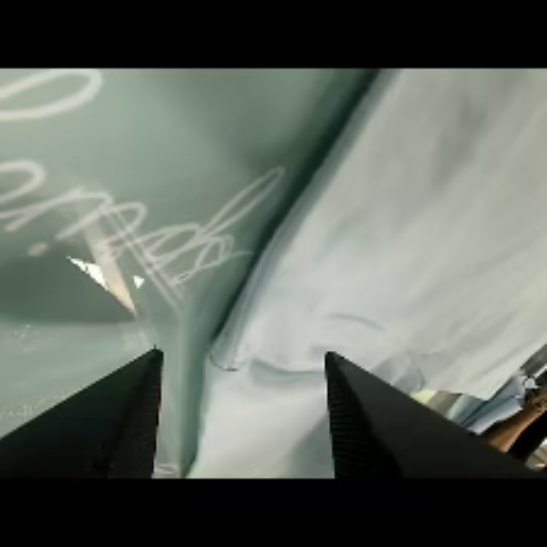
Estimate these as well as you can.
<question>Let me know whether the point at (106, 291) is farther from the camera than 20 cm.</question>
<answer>nope</answer>
